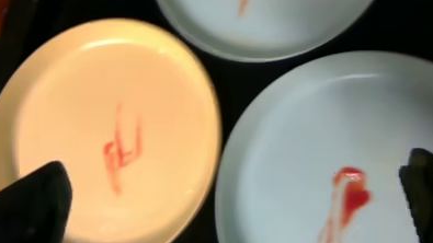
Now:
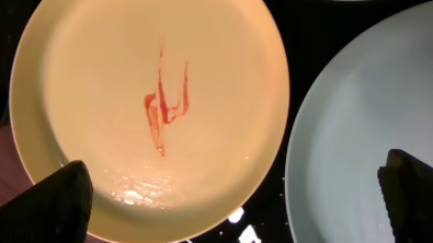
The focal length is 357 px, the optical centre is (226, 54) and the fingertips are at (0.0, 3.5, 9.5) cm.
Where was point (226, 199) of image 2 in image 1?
[172, 227]
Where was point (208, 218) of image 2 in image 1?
out of view
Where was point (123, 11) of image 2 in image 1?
[88, 74]
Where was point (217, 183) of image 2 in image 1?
[165, 214]
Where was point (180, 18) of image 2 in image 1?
[135, 78]
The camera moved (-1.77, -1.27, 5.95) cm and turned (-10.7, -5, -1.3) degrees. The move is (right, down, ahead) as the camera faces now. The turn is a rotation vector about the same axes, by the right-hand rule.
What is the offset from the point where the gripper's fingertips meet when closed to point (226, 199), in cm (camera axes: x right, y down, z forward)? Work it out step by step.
Same point in image 1: (172, 227)
Lens distortion: small
With the camera's turn undone = (172, 227) rotated by (10.7, 5, 1.3) degrees = (203, 149)
Shift in y = 149 - 199 = -50 px
Pixels from centre = 149 - 54 = 95 px
Depth = (focal length * move down - pixels from centre * move ahead) / shift = (357 * (-1.27) - 95 * 5.95) / (-50) = (-453.39 - 565.25) / (-50) = -1018.64 / (-50) = 20.4 cm
Right of the camera = (x - centre x) * depth / focal length = (226 - 226) * 20.4 / 357 = 0.0 cm
Down from the camera = (y - centre y) * depth / focal length = (199 - 54) * 20.4 / 357 = 8.3 cm
Offset = (right, down, depth) - fingertips = (0.0, 8.3, 20.4) - (0.0, 3.5, 9.5) = (0.0, 4.8, 10.9) cm
Would closing now pinch that exact spot? no
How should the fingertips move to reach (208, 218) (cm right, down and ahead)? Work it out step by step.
Same point in image 1: out of view, so can't triangulate
Depth: about 20.3 cm
Right of the camera = (x - centre x) * depth / focal length = (208 - 226) * 20.3 / 357 = -1.0 cm
Down from the camera = (y - centre y) * depth / focal length = (218 - 54) * 20.3 / 357 = 9.3 cm
Offset = (right, down, depth) - fingertips = (-1.0, 9.3, 20.3) - (0.0, 3.5, 9.5) = (-1.0, 5.8, 10.8) cm
Would closing now pinch that exact spot? no
